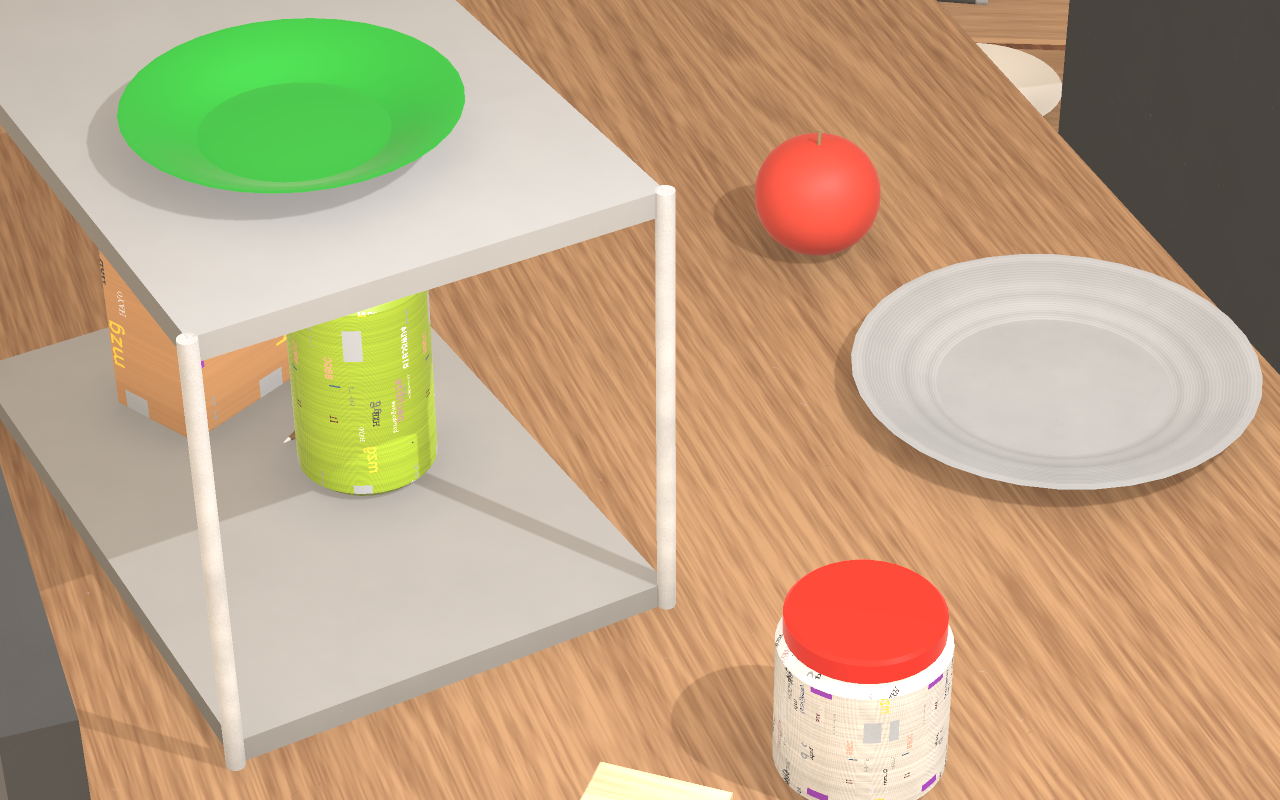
Depth to the plate at (x=291, y=105), please.
Answer:
I'd estimate 1.56 meters.
Depth to pixel (x=781, y=316), please.
Answer:
The camera is 1.87 meters from pixel (x=781, y=316).
By what amount is pixel (x=1132, y=202) deeper than pixel (x=797, y=394)?
Answer:
I'd say 0.67 meters.
Looking at this photo, what's the depth of the jar at (x=862, y=683)?
Answer:
Roughly 1.46 meters.
Along the viewing direction, how far away is pixel (x=38, y=187)?
Answer:
Roughly 2.00 meters.
What is the direct line distance between the plate at (x=291, y=105) and the jar at (x=862, y=683)?
Answer:
0.42 meters or so.
I want to know how far pixel (x=913, y=659) is from the camera.
Answer:
Its depth is about 1.46 meters.
In this picture, how far from the camera is pixel (x=108, y=293)?
Answer:
Close to 1.73 meters.
